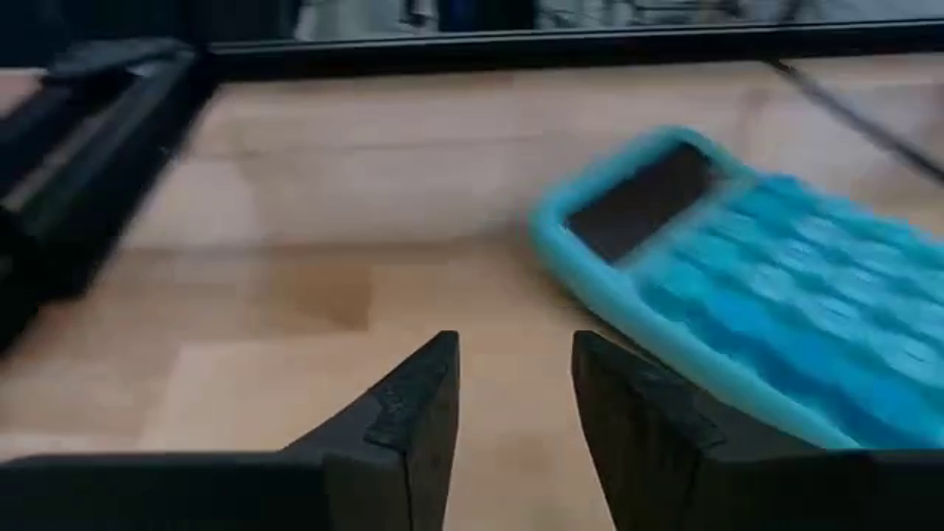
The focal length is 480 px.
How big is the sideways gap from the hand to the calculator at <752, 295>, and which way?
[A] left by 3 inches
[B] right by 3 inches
B
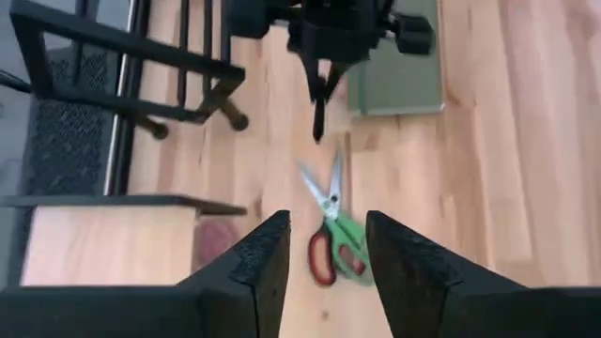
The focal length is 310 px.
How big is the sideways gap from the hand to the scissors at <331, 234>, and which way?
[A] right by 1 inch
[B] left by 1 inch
A
